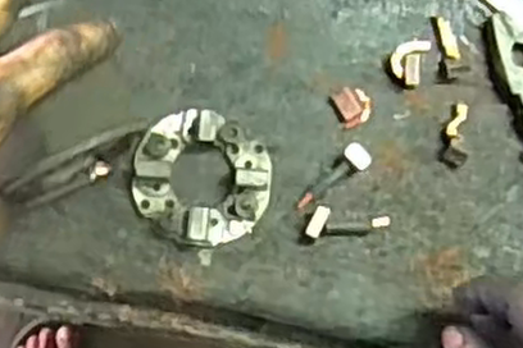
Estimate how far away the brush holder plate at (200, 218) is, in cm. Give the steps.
Edges: (129, 180), (272, 179)
Real span parallel to the image plane ≈ 7.3 cm
Apparent span = √((272 − 129)² + (180 − 179)²) = 143 px
Focal length ≈ 950 px
Distance = focal length × real span ÷ apparent span = 950 × 7.3 ÷ 143 = 48.5 cm
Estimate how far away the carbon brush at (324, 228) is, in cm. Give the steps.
Edges: (301, 229), (390, 218)
Real span parallel to the image plane ≈ 4.5 cm
Apparent span = √((390 − 301)² + (229 − 218)²) = 90 px
Distance = focal length × real span ÷ apparent span = 950 × 4.5 ÷ 90 = 47.5 cm
